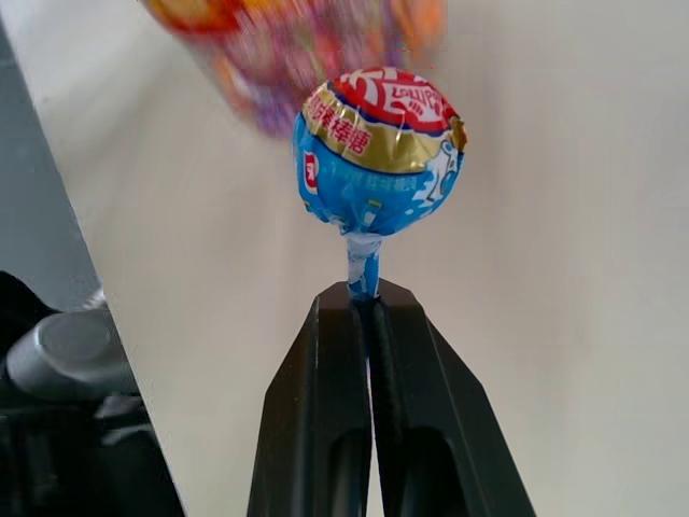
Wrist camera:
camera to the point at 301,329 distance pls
About 3.1 inches from the camera.

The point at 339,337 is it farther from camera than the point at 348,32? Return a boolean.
false

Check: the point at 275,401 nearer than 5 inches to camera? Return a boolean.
true

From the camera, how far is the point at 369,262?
The camera is 3.3 inches from the point at 369,262.

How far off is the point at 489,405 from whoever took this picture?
The point at 489,405 sits about 2.5 inches away.

